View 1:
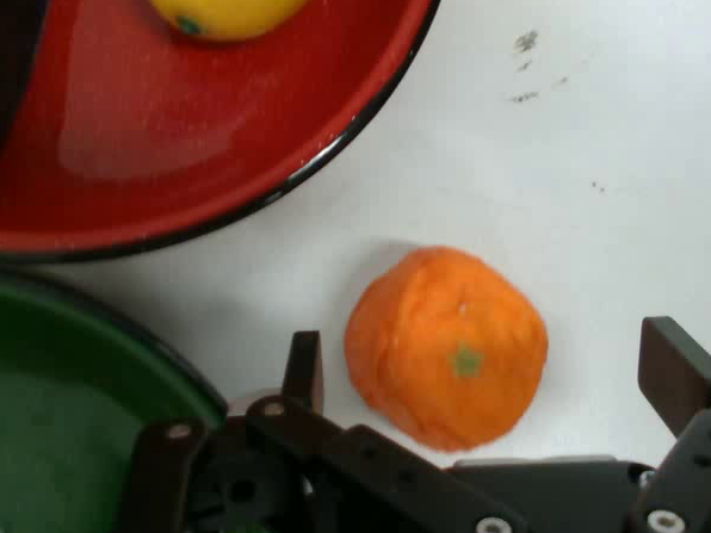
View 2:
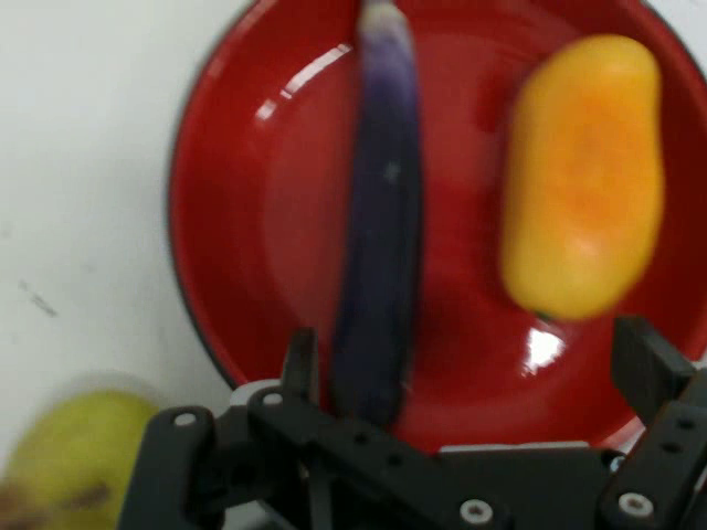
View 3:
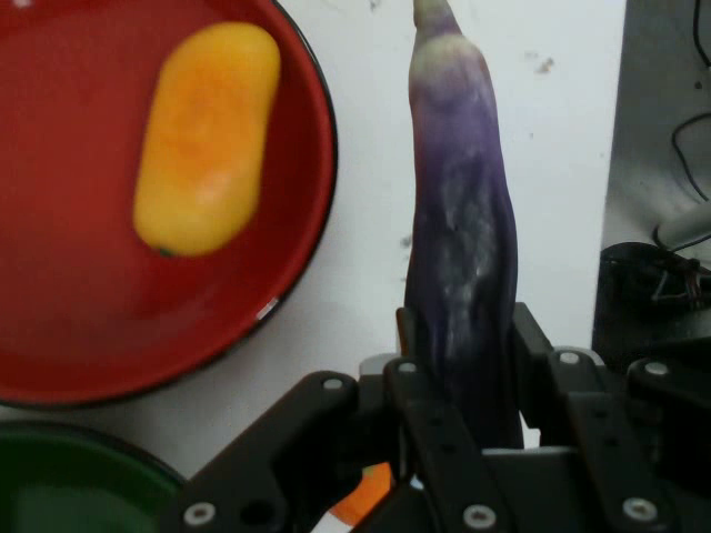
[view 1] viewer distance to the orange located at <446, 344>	21.6 cm
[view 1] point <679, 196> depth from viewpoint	26.8 cm
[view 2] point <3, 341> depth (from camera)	32.0 cm
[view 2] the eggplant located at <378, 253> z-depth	29.2 cm
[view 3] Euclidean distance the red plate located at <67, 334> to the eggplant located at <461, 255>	22.3 cm
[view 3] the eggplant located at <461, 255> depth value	18.0 cm
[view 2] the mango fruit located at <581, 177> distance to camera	24.5 cm
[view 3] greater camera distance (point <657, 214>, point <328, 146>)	Point <657, 214>
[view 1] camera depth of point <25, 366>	23.1 cm
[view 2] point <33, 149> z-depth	32.6 cm
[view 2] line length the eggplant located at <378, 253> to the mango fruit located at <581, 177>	9.0 cm
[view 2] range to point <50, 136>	32.6 cm
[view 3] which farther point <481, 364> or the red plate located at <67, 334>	The red plate located at <67, 334>
